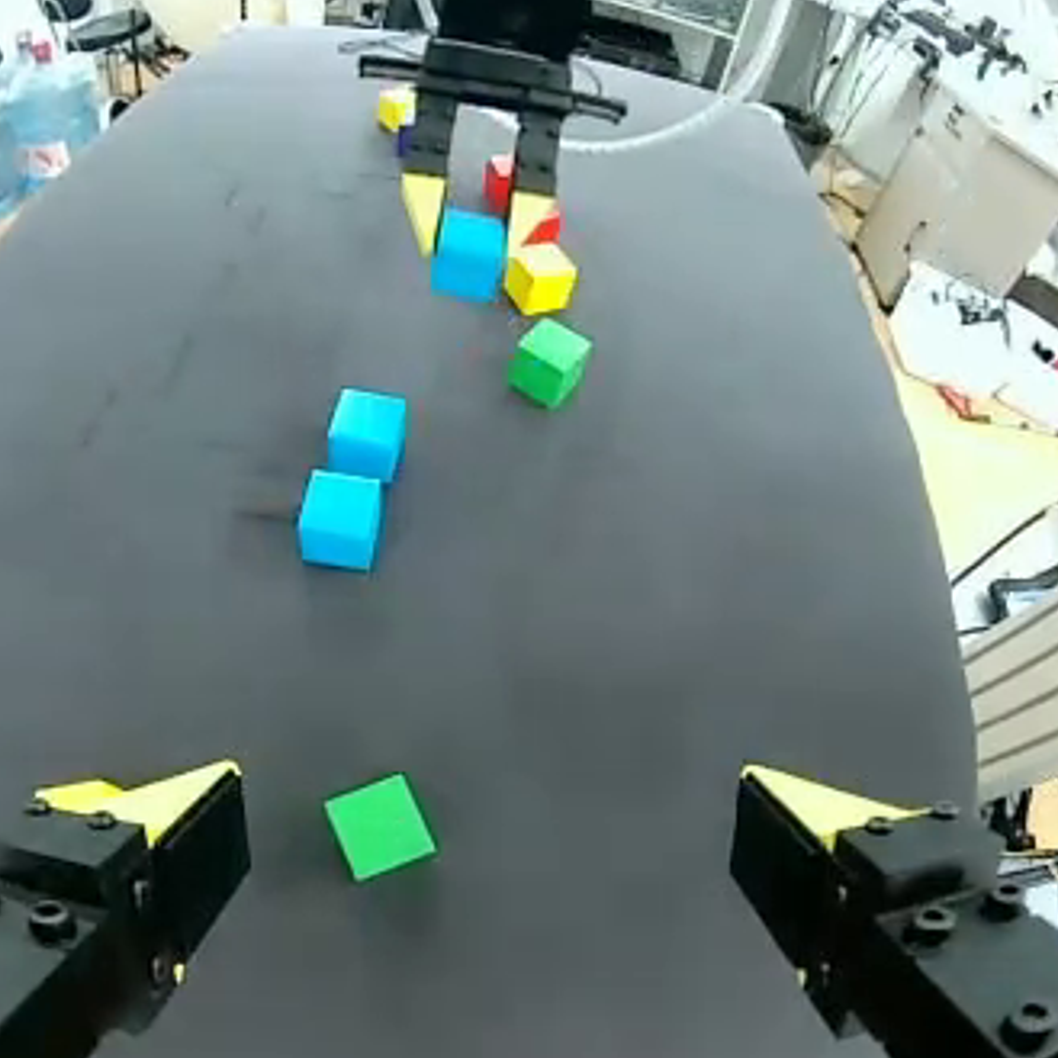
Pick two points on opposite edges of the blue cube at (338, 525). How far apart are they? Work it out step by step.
True span ~ 3.9 cm
Edges: (333, 563), (347, 475)
Span in the image = sqrt((347 - 333)**2 + (563 - 475)**2) = 89 px
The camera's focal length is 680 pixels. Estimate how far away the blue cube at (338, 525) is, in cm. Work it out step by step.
Depth = focal length * true span / span in the image = 680 * 3.9 / 89 = 29.8 cm
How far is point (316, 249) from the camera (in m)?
0.408
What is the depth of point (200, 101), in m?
0.515
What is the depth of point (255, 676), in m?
0.268
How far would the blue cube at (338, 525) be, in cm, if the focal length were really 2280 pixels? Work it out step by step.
Depth = focal length * true span / span in the image = 2280 * 3.9 / 89 = 99.9 cm
